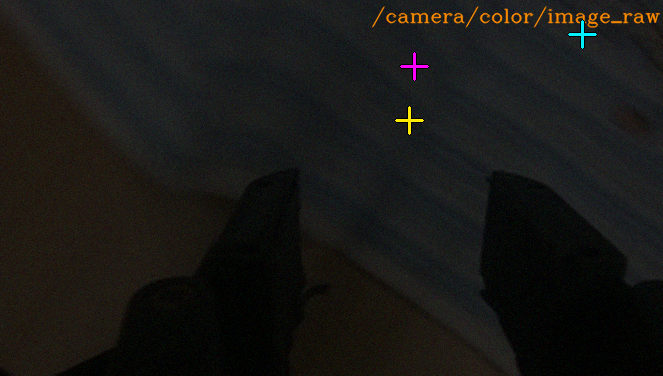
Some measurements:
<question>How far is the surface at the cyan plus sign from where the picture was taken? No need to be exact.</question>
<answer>18 centimeters</answer>
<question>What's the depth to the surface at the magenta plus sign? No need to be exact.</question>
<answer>19 centimeters</answer>
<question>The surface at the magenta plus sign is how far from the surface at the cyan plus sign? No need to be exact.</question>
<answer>6 centimeters</answer>
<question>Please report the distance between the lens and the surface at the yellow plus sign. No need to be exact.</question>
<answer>19 centimeters</answer>
